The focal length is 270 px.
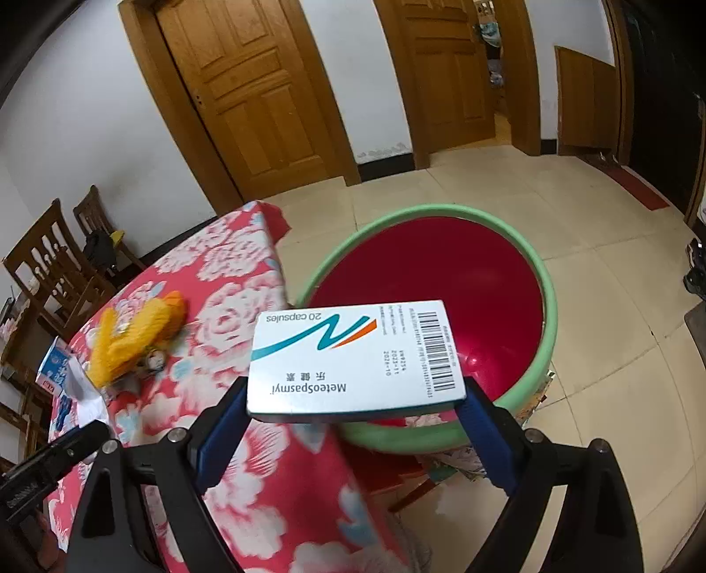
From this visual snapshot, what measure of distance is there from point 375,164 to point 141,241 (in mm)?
1864

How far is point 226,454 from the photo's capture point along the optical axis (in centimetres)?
7.8

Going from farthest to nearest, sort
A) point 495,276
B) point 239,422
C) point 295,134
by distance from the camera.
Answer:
point 295,134
point 495,276
point 239,422

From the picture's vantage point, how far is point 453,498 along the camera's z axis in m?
0.477

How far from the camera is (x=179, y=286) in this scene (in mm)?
299

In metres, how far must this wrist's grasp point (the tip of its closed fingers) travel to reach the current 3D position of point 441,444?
0.070

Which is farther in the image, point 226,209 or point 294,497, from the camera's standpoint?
point 226,209

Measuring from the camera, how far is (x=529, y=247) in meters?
0.198

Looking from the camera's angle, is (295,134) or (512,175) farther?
(295,134)

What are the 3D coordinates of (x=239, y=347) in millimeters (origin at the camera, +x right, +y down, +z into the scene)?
(-90, 32, 200)

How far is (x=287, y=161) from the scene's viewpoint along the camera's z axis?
1.636 metres

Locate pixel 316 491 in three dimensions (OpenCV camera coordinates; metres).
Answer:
(-0.019, 0.098, 0.118)

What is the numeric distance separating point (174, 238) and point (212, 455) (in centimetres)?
217.4

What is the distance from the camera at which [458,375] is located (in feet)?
0.336

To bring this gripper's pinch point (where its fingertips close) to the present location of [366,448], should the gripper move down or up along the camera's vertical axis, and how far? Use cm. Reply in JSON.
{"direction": "down", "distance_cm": 5.4}

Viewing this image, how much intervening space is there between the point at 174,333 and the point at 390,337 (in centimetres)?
23.0

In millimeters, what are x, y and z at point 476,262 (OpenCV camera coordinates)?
(140, -50, 284)

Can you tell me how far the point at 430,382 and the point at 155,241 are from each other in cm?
229.7

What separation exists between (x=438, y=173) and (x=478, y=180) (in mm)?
247

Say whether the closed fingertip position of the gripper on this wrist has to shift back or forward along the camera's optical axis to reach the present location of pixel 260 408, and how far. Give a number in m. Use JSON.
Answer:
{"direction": "back", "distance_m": 0.034}

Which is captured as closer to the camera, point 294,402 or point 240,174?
point 294,402

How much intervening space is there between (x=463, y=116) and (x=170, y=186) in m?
2.129

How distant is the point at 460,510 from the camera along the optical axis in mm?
454

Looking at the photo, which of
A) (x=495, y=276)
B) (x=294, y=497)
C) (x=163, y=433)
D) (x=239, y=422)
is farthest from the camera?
(x=495, y=276)

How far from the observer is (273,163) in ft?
5.366

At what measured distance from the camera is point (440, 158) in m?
1.561

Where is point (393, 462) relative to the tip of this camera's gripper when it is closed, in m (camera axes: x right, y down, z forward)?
(0.052, 0.171, 0.187)
